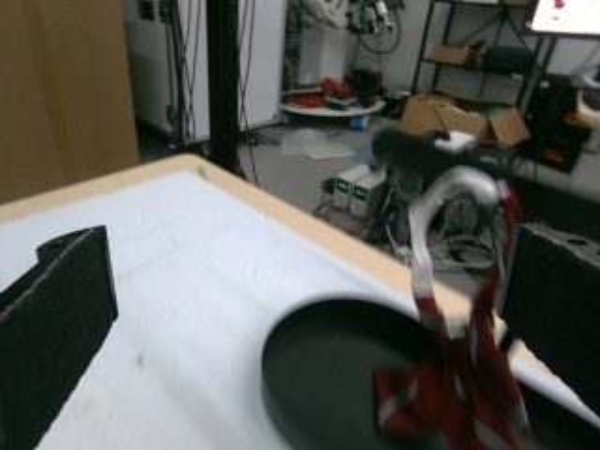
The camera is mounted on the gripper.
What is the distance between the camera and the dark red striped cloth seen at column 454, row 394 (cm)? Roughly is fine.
Roughly 28 centimeters.
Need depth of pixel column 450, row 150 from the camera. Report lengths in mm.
Roughly 254 millimeters.
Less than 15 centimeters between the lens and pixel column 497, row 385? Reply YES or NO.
NO.
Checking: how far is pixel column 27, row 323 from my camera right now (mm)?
Roughly 59 millimeters.
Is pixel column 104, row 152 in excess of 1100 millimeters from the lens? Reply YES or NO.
YES.
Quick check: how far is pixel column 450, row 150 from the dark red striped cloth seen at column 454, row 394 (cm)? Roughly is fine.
Roughly 16 centimeters.
